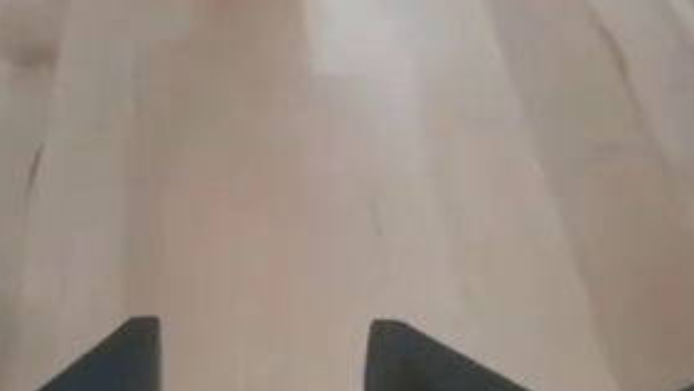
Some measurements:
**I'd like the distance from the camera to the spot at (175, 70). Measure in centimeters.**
45.3 centimeters, roughly.

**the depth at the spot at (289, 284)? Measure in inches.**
The depth is 13.7 inches.

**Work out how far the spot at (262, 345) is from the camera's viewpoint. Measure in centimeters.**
It's roughly 32.7 centimeters from the lens.

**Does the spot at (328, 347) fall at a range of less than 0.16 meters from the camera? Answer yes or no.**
no

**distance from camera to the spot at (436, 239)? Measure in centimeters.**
The spot at (436, 239) sits about 36.0 centimeters away.

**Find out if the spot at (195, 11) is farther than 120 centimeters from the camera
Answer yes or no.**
no

